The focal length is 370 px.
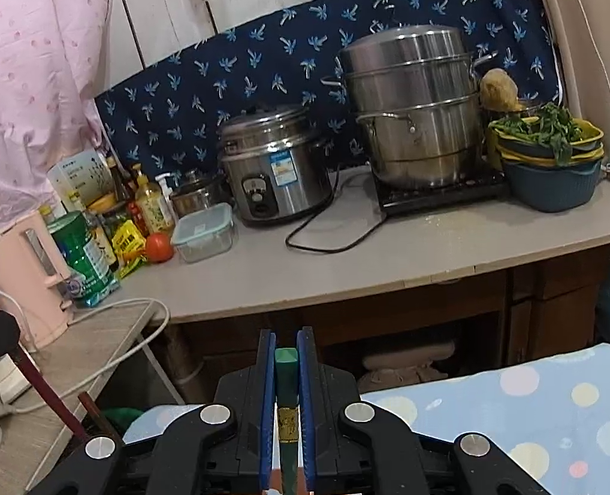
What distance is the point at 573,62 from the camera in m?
0.717

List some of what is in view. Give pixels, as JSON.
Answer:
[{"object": "gold band", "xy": [288, 425]}]

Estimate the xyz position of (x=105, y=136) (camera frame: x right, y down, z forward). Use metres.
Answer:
(-0.693, -0.392, 1.121)

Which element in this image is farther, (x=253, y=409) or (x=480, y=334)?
(x=480, y=334)

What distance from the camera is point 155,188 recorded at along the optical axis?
1016mm

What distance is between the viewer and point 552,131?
0.507m

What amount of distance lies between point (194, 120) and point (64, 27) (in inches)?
21.74

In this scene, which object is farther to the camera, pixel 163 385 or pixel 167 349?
pixel 167 349

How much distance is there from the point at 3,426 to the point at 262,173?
0.726 m

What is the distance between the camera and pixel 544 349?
745 mm

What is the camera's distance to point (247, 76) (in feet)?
3.243

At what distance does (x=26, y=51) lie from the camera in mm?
719

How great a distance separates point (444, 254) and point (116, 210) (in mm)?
846

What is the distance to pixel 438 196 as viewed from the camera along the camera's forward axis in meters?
0.711

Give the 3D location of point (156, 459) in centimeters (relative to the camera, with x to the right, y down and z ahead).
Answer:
(-2.9, 4.2, 6.0)

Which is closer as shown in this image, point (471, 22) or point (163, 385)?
point (163, 385)

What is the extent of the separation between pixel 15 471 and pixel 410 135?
0.852m

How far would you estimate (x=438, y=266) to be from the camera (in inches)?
22.16
